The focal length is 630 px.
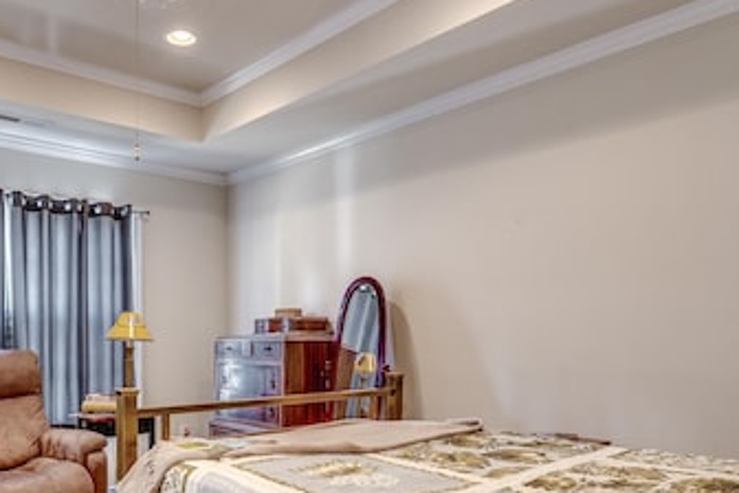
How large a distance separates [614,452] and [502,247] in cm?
143

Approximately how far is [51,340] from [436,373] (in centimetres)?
247

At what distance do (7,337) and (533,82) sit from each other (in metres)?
3.37

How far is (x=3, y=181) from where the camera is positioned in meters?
3.84

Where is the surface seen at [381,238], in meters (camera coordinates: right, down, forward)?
(0.05, -0.03, 4.05)

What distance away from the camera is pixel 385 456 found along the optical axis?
80.5 inches

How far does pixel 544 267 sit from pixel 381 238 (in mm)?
1059

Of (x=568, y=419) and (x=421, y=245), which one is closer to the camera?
(x=568, y=419)

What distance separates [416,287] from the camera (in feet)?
12.6

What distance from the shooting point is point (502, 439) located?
2474 millimetres

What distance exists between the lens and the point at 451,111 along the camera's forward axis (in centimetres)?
380

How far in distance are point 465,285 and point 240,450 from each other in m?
1.97

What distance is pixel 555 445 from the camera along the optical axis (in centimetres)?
237

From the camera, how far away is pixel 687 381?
2.89m

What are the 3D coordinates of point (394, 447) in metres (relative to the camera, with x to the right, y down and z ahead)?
(0.08, 0.69, 2.15)

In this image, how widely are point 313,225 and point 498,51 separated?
1.73 meters

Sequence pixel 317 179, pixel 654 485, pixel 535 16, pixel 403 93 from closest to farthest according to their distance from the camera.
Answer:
pixel 654 485 → pixel 535 16 → pixel 403 93 → pixel 317 179

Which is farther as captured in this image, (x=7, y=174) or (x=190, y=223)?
(x=190, y=223)

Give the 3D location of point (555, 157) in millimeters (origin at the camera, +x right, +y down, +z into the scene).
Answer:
(870, -413, 3388)

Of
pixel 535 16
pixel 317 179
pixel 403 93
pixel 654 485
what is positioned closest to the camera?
pixel 654 485

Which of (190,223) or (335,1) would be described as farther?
(190,223)

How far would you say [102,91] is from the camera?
3759 millimetres

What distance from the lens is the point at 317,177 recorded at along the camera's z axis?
450 centimetres
